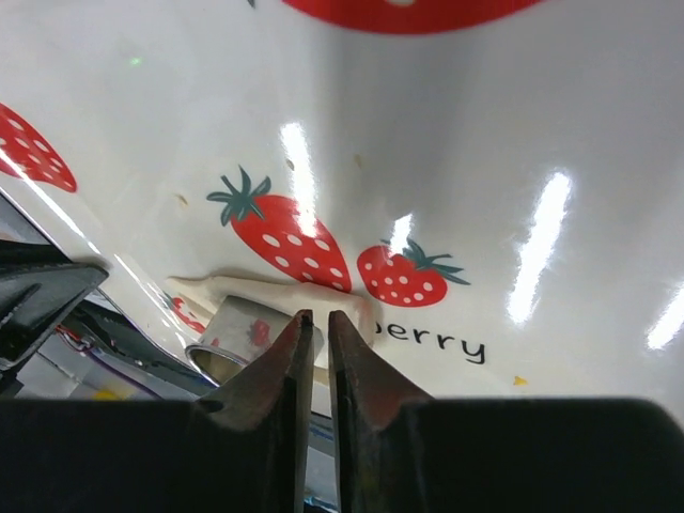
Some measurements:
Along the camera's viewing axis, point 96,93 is 15.3 cm out.
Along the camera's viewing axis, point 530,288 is 13.9 cm out.
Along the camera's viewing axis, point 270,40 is 10.9 cm out.
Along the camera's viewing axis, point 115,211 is 21.5 cm out.
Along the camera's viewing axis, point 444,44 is 9.5 cm out.
